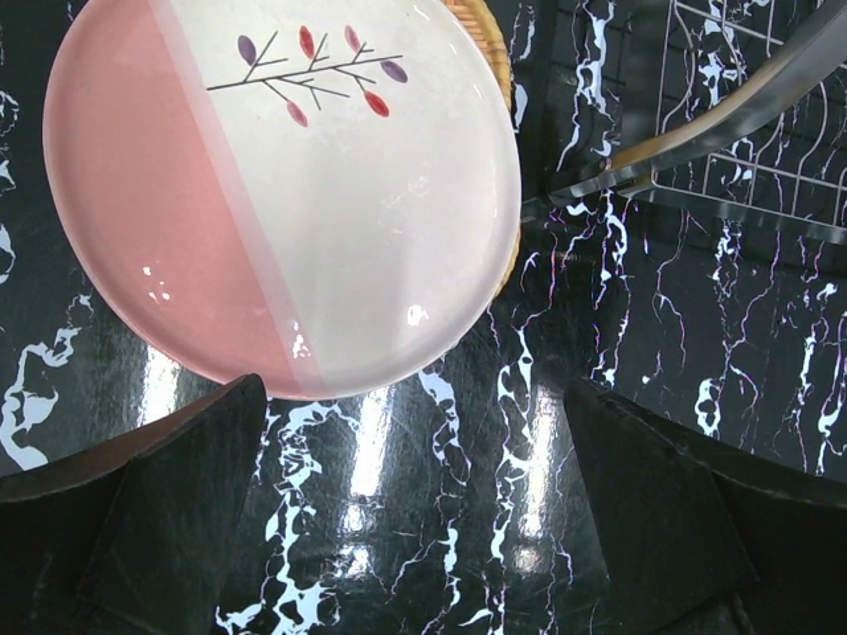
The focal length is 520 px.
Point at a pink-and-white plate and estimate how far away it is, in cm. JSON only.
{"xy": [266, 199], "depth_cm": 22.7}
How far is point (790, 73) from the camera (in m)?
0.183
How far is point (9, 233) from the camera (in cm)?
25.3
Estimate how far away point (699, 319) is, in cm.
38.1
